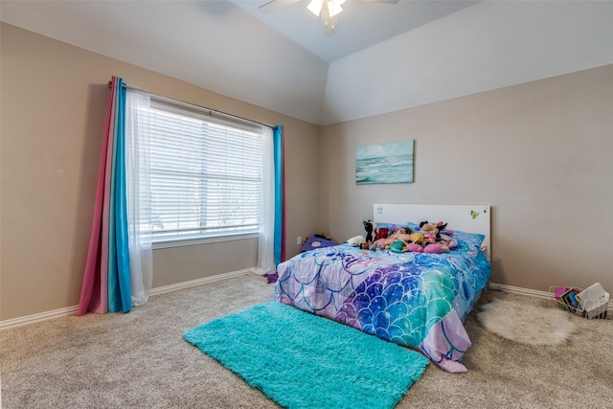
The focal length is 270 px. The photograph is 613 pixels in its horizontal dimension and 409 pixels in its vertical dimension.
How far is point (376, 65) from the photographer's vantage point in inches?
132

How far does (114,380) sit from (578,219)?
12.9 ft

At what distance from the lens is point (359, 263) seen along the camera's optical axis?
84.0 inches

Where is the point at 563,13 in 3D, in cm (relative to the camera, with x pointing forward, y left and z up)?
(234, -224, 166)

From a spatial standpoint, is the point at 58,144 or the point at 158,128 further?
the point at 158,128

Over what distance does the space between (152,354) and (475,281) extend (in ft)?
7.95

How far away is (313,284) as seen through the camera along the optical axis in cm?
226

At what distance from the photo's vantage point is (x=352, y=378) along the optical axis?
143 cm

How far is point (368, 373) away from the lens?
148 cm

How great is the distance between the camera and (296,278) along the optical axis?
241cm

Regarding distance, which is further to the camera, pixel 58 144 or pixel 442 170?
pixel 442 170

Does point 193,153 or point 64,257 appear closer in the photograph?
point 64,257

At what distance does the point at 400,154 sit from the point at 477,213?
1189 millimetres

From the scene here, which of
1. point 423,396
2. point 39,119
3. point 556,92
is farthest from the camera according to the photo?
point 556,92

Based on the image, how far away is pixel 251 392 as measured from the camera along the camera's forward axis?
4.43ft

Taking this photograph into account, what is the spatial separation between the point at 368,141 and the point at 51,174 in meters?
3.59

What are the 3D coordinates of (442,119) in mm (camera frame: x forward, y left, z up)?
(3383, -1724, 1077)

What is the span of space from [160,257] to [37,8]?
2213mm

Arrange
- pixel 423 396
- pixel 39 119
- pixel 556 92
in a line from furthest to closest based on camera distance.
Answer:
pixel 556 92
pixel 39 119
pixel 423 396

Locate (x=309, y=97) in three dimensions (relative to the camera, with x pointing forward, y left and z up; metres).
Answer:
(3.94, -0.05, 1.58)

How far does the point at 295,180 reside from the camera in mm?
4145

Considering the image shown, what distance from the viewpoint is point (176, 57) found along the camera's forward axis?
2.68m

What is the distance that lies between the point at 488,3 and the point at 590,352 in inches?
114
